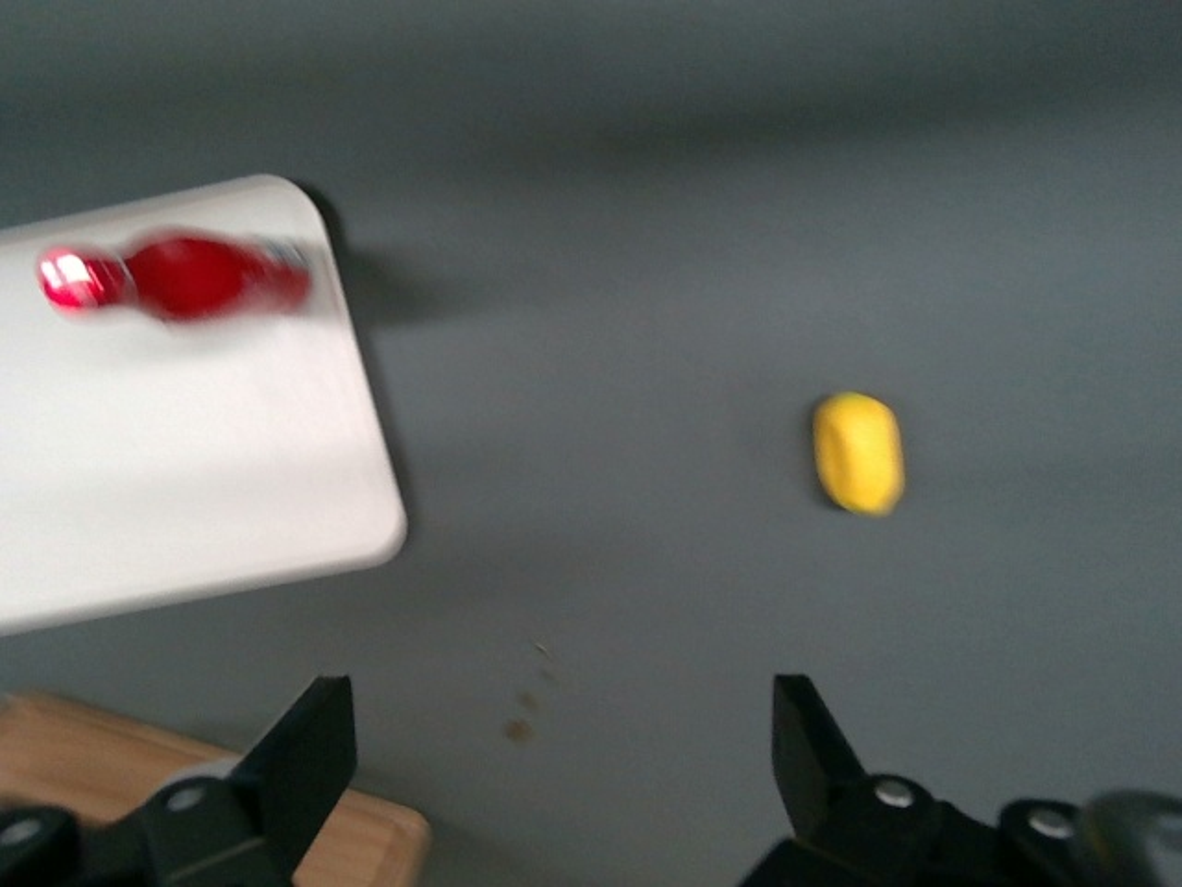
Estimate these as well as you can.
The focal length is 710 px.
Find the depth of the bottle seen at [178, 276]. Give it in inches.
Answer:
approx. 13.3 inches
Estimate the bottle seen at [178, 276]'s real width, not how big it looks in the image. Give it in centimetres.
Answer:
approx. 4.2 centimetres
